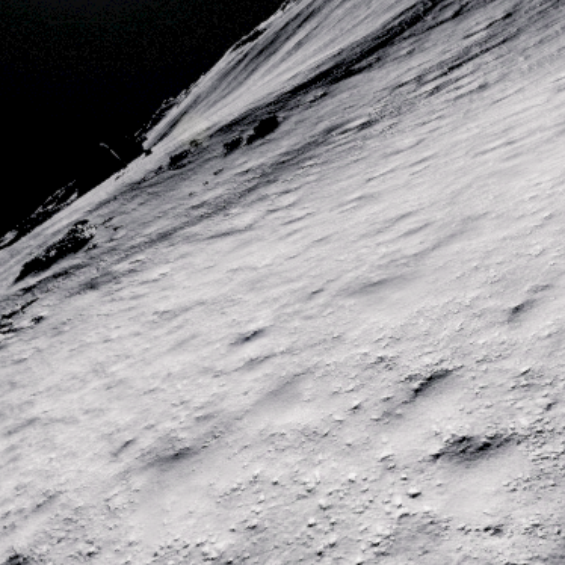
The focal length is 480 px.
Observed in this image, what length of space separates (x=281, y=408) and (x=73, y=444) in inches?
175

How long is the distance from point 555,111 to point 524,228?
6.13 m

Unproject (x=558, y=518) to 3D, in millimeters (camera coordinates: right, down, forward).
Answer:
(1797, 1532, 3745)

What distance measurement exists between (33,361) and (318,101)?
24923 millimetres

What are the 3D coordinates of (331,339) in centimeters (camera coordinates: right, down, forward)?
(69, 80, 765)

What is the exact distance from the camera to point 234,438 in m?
6.57

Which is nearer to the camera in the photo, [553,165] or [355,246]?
[553,165]

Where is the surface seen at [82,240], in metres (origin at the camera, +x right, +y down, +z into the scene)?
(-12.15, -2.54, 27.87)

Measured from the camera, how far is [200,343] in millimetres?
10027

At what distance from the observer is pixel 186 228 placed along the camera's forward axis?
70.5ft

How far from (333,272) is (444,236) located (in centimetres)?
222

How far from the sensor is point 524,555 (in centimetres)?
365

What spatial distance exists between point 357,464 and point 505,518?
56.6 inches

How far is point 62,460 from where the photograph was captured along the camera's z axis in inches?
330

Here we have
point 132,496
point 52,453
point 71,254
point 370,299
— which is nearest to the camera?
point 132,496

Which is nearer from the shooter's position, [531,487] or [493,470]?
[531,487]

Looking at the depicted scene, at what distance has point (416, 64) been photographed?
27.1m

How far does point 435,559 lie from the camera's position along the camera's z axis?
3.90 m

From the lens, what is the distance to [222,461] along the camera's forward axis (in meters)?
6.25

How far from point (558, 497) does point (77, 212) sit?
140 ft

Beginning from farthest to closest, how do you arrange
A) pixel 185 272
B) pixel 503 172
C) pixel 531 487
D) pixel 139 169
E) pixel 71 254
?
pixel 139 169 > pixel 71 254 > pixel 185 272 > pixel 503 172 > pixel 531 487

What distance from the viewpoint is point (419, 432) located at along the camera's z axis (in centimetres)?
502

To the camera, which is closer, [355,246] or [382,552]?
[382,552]
